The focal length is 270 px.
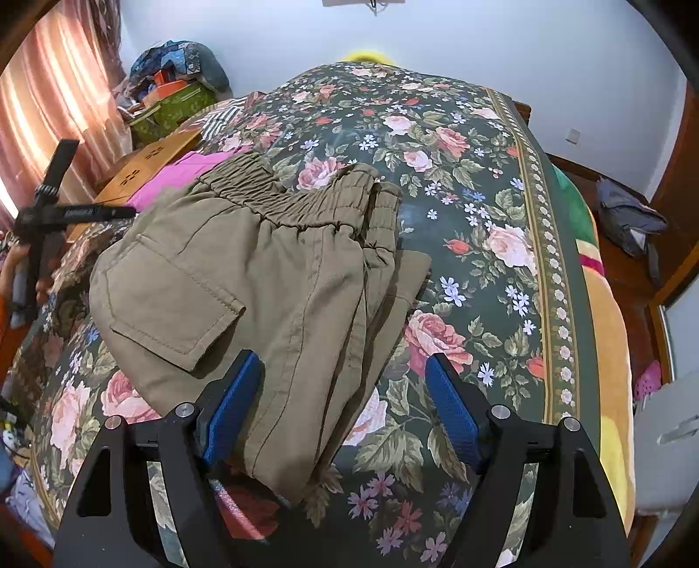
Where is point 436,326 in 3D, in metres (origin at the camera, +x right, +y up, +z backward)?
(0.062, -0.024, -0.170)

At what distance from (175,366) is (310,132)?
0.323 m

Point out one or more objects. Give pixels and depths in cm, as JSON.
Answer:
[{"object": "dark floral bedspread", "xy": [459, 184], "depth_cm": 26.2}]

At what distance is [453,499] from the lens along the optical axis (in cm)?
9.1

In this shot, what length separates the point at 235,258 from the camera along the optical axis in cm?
16.3

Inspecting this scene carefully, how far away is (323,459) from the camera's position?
0.097m

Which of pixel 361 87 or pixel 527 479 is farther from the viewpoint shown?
pixel 361 87

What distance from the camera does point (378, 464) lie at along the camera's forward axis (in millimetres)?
99

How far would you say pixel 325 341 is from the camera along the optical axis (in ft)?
0.406

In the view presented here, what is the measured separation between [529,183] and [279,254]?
29.7 centimetres

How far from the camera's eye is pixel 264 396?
10.6cm

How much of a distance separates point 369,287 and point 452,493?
0.400ft

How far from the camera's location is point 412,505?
0.087 meters

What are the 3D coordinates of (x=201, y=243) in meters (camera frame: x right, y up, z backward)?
(-0.098, 0.032, -0.168)

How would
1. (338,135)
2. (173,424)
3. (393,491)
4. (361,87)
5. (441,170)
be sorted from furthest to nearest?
(361,87) > (338,135) > (441,170) > (393,491) > (173,424)

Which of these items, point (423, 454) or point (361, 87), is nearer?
point (423, 454)

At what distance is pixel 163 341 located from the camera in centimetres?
12.0

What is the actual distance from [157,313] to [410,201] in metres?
0.235
